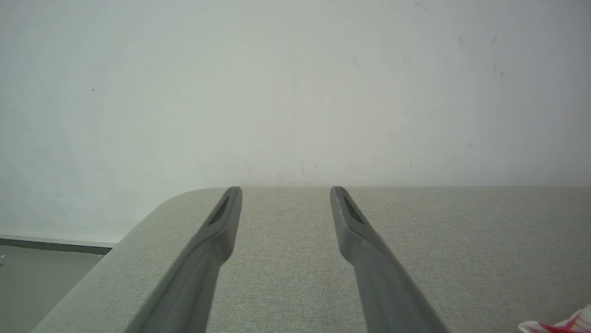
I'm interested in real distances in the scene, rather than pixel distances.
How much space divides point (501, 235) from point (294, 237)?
0.889 feet

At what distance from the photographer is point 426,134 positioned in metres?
0.512

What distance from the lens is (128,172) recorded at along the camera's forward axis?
0.673 metres

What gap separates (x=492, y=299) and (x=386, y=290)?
241mm

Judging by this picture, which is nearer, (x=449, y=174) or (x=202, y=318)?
(x=202, y=318)

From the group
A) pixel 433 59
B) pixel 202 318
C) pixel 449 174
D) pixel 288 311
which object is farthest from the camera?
pixel 449 174

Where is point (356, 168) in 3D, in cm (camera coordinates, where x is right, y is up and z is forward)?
(15.7, 2.1, 57.3)

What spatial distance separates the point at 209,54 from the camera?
496mm

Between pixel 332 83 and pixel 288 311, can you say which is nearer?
pixel 288 311

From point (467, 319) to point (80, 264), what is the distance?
1230mm

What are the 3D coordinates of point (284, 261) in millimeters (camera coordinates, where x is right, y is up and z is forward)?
(-12, -103, 274)

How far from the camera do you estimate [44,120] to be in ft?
2.041

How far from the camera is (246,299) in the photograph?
0.771 ft

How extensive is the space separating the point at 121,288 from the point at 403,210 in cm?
39.9

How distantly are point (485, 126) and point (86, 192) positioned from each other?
115.7 centimetres

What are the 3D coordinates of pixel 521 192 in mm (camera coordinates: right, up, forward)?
(402, -27, 380)

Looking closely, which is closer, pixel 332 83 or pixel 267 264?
pixel 267 264

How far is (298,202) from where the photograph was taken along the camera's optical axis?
1.307ft

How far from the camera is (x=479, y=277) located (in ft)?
0.758

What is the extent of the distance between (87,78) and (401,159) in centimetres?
80.9

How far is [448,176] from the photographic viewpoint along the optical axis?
0.548 m

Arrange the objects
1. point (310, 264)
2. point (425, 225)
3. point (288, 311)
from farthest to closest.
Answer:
point (425, 225)
point (310, 264)
point (288, 311)

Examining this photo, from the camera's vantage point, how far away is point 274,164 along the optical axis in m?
0.600
